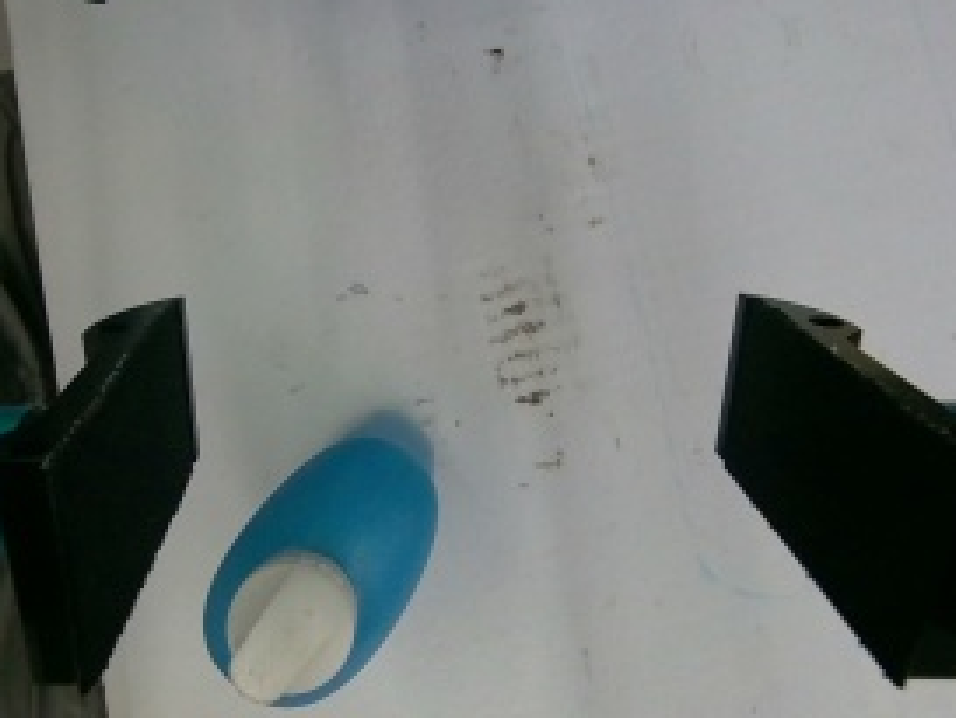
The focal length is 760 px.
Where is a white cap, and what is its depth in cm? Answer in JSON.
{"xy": [292, 611], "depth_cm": 19.0}
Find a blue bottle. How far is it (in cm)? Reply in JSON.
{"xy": [320, 572], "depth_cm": 19.9}
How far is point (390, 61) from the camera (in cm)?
40.4
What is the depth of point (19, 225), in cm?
45.3
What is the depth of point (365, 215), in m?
0.397
